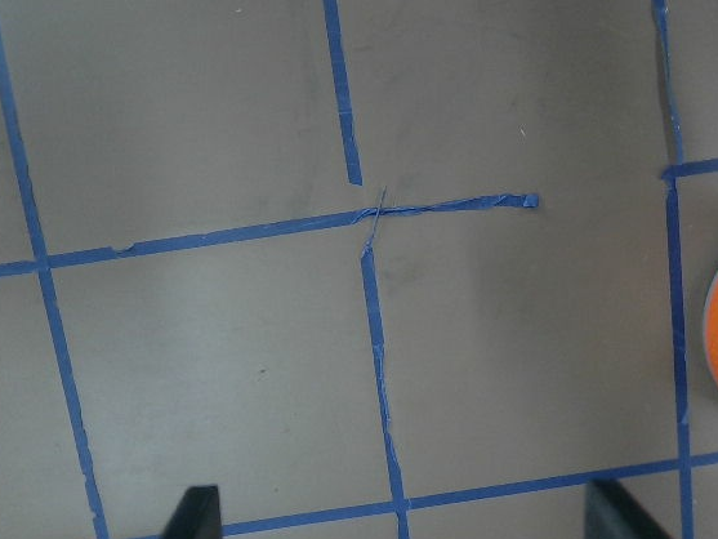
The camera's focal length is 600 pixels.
What distance separates the table @ [404, 537] from the camera? Report lengths in cm.
=> ~48 cm.
Please tell me the depth of the surface at [110, 156] as seen from the camera. Report lengths in cm.
=> ~44 cm.
So is the surface at [299, 470] further from the camera than 70 cm, would you say? (yes/no)
=> No.
How far away from the viewer does the surface at [258, 422] sit? Report lengths in cm.
=> ~47 cm.
From the camera, how far is the surface at [79, 137]? Report lengths in cm.
=> ~44 cm.
